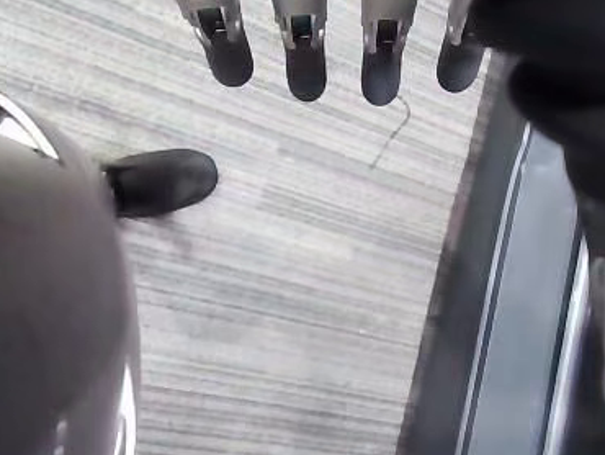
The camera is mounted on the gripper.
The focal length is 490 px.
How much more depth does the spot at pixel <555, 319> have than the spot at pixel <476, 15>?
That's about 0.487 m.
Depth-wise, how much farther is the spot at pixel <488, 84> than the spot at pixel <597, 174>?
I'd say 0.610 m.
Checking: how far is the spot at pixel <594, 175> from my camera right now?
It's about 0.068 m away.
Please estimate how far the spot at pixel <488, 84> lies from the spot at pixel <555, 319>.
My estimate is 0.338 m.
